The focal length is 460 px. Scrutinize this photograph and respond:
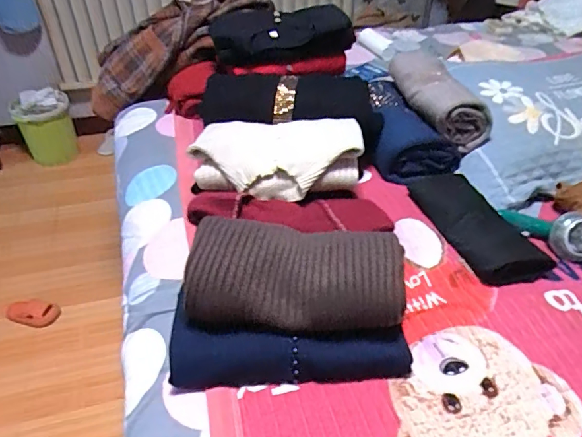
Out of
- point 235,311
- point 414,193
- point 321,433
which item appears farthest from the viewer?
point 414,193

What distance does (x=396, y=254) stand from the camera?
20.74 inches

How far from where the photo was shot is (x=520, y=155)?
820mm

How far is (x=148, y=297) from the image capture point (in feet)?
2.121

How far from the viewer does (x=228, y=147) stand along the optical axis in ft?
2.324

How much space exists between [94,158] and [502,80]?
1776 millimetres

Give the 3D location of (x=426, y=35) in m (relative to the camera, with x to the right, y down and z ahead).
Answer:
(0.411, -0.553, 1.388)

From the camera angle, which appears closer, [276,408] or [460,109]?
[276,408]

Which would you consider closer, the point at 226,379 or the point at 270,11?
the point at 226,379

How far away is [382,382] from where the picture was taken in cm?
53.2

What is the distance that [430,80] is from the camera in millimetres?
870

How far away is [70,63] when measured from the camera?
6.118 ft

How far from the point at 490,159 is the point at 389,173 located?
180 millimetres

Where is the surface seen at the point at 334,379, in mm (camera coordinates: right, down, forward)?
(51, 189, 538)

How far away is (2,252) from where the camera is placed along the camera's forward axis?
1.666m

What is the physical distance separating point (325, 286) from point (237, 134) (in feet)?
1.039

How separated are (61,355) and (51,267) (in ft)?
1.320

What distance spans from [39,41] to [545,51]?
1818 mm

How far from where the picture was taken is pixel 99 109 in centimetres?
109.0

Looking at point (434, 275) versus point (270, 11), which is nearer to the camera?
point (434, 275)

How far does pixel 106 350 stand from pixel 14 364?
27.3 centimetres

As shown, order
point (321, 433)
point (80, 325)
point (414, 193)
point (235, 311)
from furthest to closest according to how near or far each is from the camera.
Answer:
point (80, 325) → point (414, 193) → point (235, 311) → point (321, 433)

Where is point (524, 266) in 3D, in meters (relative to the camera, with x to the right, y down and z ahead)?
(0.313, 0.064, 0.614)
